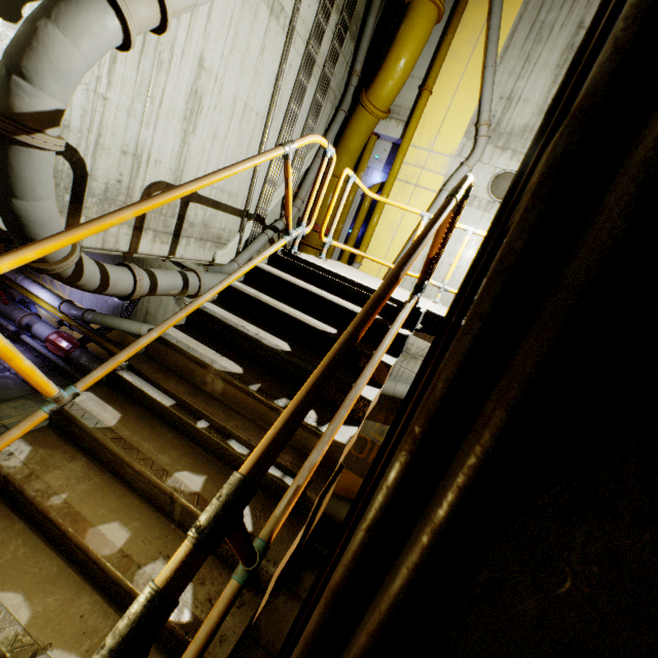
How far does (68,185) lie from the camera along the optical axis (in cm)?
452

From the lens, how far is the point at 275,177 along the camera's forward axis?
26.9 ft

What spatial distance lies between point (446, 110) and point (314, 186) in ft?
23.5

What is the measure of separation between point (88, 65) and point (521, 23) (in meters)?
9.88

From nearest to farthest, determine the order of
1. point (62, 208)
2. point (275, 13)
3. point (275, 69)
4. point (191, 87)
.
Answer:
point (62, 208)
point (191, 87)
point (275, 13)
point (275, 69)

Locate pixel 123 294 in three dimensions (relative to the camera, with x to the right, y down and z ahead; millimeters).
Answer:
(-3366, -565, 5398)

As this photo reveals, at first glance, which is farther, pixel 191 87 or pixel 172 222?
pixel 172 222

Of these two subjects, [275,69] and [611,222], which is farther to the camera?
[275,69]

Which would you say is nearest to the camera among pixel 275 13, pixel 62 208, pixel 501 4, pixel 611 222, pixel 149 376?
pixel 611 222

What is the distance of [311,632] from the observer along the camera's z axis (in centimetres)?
63

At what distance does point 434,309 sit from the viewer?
14.0ft

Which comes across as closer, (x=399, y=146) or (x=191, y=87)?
(x=191, y=87)

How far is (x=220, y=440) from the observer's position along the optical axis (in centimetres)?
240

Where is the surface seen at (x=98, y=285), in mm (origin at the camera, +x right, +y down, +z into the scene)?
(-3398, -643, 4844)

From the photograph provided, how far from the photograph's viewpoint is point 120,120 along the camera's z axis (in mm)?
4746

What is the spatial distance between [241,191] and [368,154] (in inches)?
172

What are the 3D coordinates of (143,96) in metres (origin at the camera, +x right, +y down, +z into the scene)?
(-2.75, -3.45, 4.87)

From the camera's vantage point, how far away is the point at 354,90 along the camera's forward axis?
9.24 m

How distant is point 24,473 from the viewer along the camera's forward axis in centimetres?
207

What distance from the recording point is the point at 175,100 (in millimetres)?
5312

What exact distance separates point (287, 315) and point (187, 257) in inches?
186

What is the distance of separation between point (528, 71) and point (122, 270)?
1027 cm

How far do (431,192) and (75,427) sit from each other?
9.45 meters
